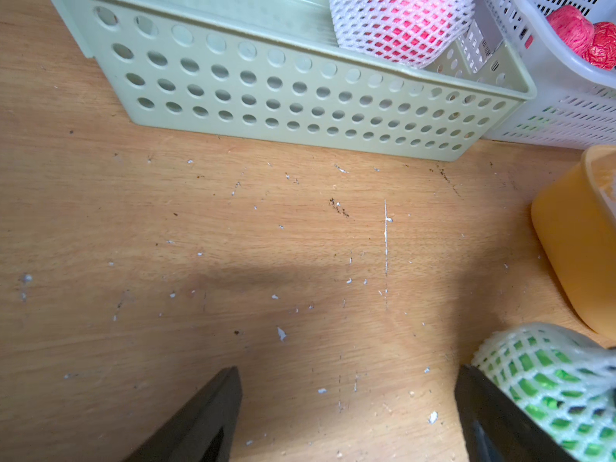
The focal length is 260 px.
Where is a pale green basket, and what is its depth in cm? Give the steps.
Pixel: (235, 68)
Edges: (79, 45), (533, 97)
Size in the image = sqrt((533 - 79)**2 + (97 - 45)**2) = 457 px
True size ~ 27.3 cm
Depth = focal length * true size / size in the image = 260 * 27.3 / 457 = 15.5 cm
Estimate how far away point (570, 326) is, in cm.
22.9
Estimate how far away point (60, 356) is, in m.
0.123
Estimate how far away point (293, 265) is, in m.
0.174
